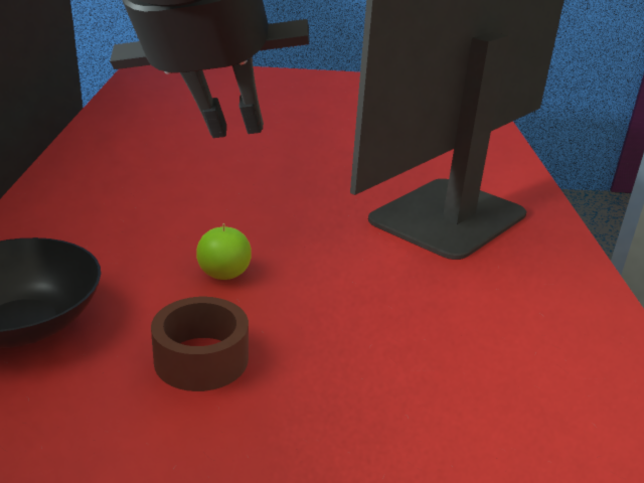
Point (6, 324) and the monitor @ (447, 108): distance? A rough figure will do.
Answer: ~24 inches
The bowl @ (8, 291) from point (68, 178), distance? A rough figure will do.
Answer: ~13 inches
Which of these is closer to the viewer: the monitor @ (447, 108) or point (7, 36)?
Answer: the monitor @ (447, 108)
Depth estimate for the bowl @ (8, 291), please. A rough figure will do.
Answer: ~32 inches
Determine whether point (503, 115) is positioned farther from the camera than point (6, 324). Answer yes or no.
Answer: yes
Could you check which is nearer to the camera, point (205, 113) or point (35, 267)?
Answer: point (205, 113)
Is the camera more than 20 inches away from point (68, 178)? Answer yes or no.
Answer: yes
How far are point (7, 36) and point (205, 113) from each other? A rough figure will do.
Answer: ~46 inches
